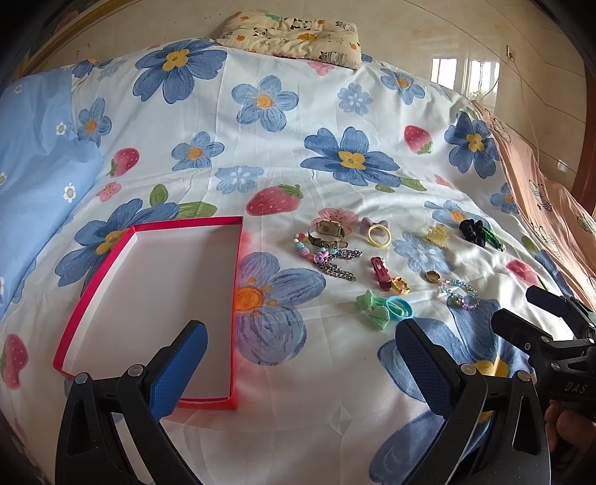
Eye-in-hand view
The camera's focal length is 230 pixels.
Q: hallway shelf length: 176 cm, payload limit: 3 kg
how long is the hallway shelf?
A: The hallway shelf is 176 cm long.
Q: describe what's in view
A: Black gripper jaws with blue pads reach over a floral bedsheet holding a shallow red-rimmed box and a scatter of small jewelry and hair accessories.
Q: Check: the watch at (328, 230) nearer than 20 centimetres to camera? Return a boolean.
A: false
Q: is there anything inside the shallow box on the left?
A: No, it's empty.
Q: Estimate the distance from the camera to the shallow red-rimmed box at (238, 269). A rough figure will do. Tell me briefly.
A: Approximately 29 centimetres.
